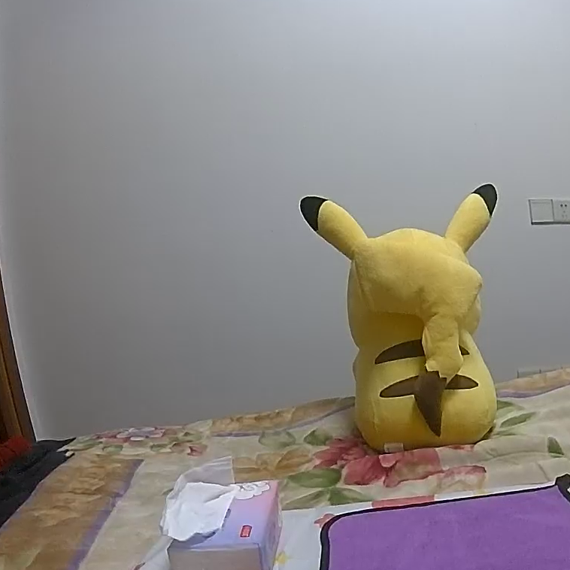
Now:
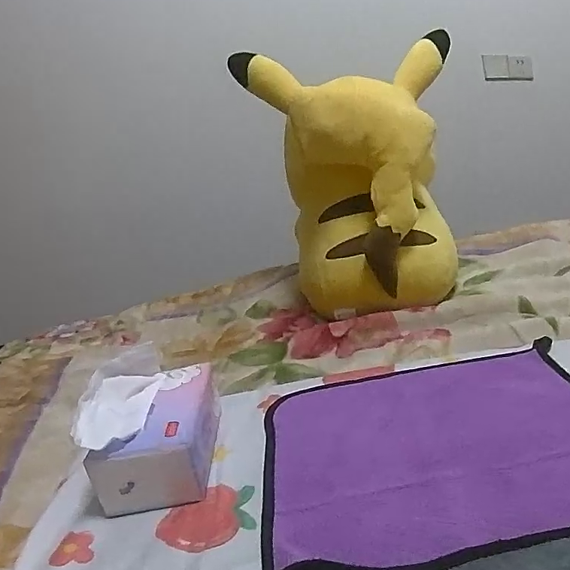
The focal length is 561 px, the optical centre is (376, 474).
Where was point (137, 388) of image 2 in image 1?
[215, 494]
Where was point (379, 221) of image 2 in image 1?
[428, 366]
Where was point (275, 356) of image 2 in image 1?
[330, 480]
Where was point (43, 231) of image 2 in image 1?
[113, 336]
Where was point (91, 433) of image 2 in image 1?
[176, 526]
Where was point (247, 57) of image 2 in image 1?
[318, 202]
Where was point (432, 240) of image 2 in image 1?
[474, 384]
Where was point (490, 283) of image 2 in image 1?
[525, 424]
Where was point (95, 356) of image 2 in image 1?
[165, 462]
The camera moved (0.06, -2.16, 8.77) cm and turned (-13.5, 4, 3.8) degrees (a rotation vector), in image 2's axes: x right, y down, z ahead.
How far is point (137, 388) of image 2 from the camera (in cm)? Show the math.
Match in image 1: (215, 494)
Lens distortion: too large to triangulate
Depth ≈ 45.5 cm
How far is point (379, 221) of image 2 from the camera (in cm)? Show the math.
Match in image 1: (428, 366)
Lens distortion: too large to triangulate
Depth ≈ 67.2 cm
